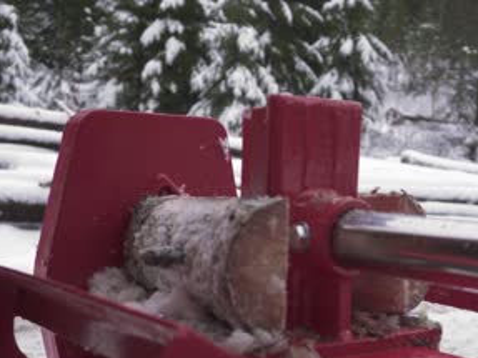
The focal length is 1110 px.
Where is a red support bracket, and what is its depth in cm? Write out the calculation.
Position in the image: (313, 192)
Edges: (295, 97), (327, 337)
Size in pixels = √((327 − 295)² + (337 − 97)²) = 242 px
Real size ≈ 38.0 cm
Distance = focal length × real size / size in pixels = 1110 × 38.0 / 242 = 174.3 cm
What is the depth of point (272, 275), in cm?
165.1
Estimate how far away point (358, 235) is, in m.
1.648
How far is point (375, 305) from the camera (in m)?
1.848
